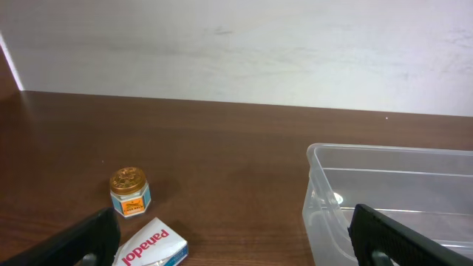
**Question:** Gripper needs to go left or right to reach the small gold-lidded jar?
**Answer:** left

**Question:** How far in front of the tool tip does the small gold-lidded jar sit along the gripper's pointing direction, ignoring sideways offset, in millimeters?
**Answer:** about 142 millimeters

